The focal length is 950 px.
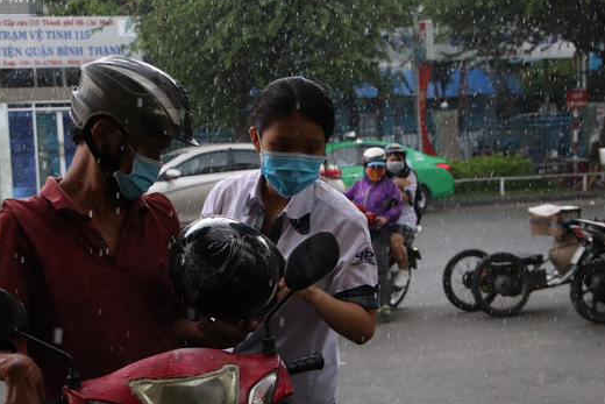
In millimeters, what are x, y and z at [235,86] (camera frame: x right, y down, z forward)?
(-1460, -2512, 20662)

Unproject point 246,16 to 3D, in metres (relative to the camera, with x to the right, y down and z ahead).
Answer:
(-1.13, -3.69, 18.90)

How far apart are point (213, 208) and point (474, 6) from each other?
915 inches

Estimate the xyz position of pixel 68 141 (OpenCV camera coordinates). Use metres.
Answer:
(-6.32, -1.63, 25.43)

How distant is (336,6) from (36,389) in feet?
58.8

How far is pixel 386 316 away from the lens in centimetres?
865

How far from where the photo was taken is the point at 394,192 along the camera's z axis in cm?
881

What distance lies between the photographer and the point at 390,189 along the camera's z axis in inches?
348

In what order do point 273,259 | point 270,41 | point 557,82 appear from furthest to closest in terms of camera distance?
point 557,82 → point 270,41 → point 273,259

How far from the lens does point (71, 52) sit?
81.6ft

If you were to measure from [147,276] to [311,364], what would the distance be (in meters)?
0.39

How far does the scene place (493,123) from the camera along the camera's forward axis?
34366 millimetres

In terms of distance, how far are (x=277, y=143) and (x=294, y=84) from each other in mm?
190

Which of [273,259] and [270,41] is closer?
[273,259]

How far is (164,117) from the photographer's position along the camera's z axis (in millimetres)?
1930

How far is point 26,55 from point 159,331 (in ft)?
78.6

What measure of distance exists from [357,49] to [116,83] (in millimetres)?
18460

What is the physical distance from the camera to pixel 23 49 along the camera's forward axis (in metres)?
24.6

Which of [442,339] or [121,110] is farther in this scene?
[442,339]

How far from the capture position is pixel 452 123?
95.5 ft

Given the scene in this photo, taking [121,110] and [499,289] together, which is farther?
[499,289]

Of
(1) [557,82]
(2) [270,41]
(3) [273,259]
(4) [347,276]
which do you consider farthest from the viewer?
(1) [557,82]

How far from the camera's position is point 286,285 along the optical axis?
1933 millimetres
